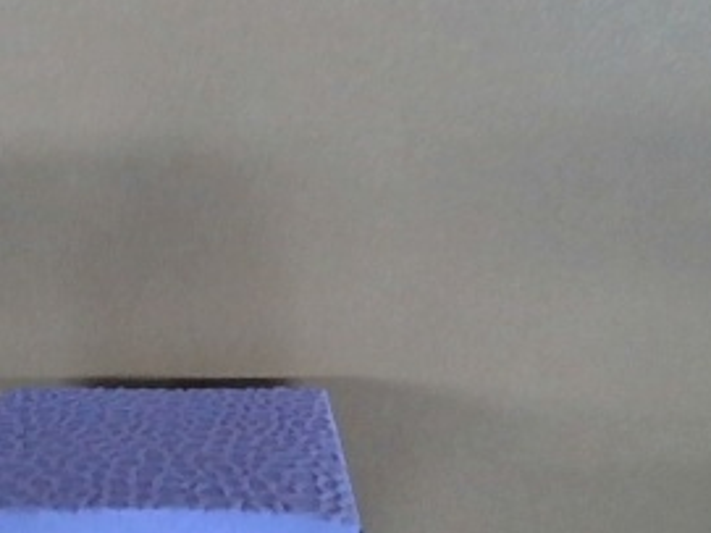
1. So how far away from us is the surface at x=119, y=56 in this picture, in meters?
0.187m
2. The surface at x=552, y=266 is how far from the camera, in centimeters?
20.1cm
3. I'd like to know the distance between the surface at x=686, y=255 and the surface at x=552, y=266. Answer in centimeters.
2.5cm
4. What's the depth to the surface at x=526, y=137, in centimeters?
19.5cm
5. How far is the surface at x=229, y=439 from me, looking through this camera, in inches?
6.1in
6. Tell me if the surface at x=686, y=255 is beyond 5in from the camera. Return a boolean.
true
